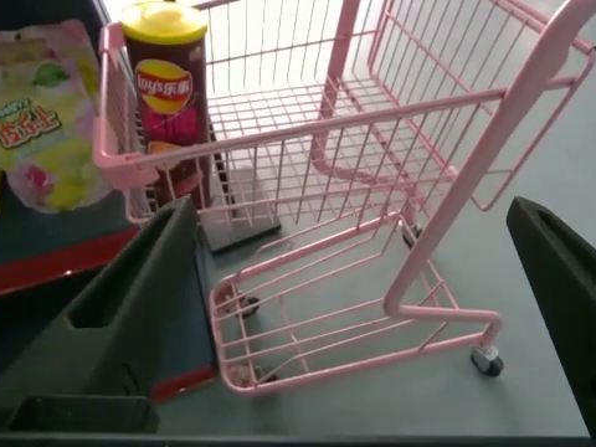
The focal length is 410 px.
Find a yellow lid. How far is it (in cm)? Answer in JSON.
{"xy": [159, 22], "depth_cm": 31.4}
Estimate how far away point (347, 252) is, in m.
1.174
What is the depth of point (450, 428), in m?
0.924
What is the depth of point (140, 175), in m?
0.356
